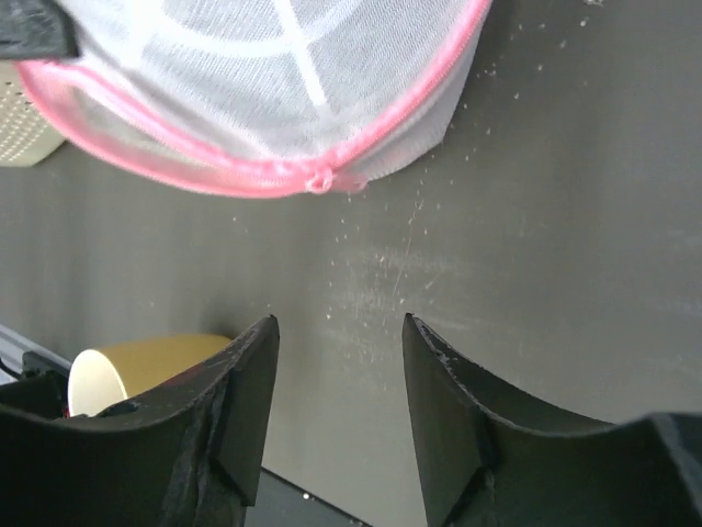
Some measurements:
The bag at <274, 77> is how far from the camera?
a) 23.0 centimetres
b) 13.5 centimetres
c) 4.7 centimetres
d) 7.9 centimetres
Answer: b
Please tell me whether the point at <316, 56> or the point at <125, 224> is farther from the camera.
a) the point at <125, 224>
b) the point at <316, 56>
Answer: a
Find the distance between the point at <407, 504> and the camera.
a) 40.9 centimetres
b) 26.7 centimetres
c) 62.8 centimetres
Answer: b
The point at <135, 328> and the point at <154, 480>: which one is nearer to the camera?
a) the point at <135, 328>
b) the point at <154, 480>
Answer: b
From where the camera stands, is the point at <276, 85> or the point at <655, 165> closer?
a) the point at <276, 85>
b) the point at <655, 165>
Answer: a
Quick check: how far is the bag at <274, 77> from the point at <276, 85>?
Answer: 0.2 centimetres.
